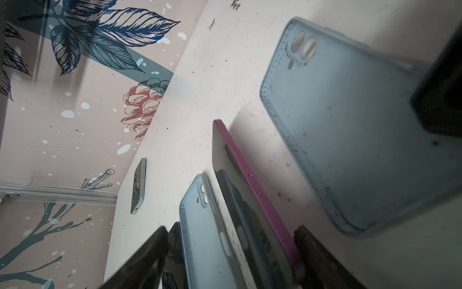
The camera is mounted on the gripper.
From the hand camera's perspective, the phone case near (x=379, y=167) is offset from the gripper centerline by forty-one millimetres up.
The arm's lateral step to align the jaws with the purple phone is twenty-three millimetres to the right.
The TCP must translate sideways to align with the phone case near (x=379, y=167), by seventy-four millimetres to the right.
